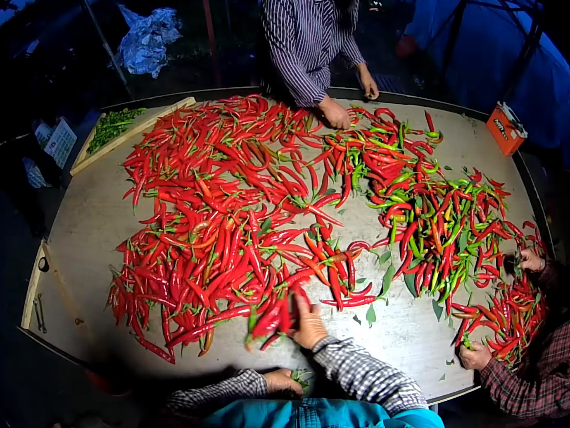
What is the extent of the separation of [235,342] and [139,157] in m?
0.769

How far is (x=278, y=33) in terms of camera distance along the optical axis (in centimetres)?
62.3

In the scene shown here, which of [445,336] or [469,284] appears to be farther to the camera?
[469,284]

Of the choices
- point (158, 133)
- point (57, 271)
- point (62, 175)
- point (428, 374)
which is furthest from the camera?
point (62, 175)

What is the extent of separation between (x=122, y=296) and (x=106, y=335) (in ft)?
0.461

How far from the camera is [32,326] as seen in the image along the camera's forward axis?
52.4cm

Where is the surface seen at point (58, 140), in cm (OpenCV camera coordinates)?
(-199.5, -66.8, 153.0)

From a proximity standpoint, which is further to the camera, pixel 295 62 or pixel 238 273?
pixel 295 62

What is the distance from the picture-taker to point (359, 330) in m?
0.605

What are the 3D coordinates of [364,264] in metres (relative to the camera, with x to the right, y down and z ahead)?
(0.230, 0.143, 0.697)

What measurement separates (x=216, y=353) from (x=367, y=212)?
0.593 meters

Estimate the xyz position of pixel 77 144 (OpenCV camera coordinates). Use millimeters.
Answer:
(-1923, -666, 1740)

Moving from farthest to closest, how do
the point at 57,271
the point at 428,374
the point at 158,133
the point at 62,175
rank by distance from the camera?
1. the point at 62,175
2. the point at 158,133
3. the point at 57,271
4. the point at 428,374

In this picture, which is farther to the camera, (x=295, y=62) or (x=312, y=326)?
(x=295, y=62)

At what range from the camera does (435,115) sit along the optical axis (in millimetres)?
964

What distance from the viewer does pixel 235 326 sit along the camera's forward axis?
1.992 ft

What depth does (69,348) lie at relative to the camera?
20.37 inches

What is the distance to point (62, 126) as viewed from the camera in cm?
153.4

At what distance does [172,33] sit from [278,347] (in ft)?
14.258

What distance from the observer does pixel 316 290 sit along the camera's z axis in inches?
26.00

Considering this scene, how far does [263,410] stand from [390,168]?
2.543 ft

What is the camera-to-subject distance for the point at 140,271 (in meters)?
0.614

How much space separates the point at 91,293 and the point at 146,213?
1.118ft
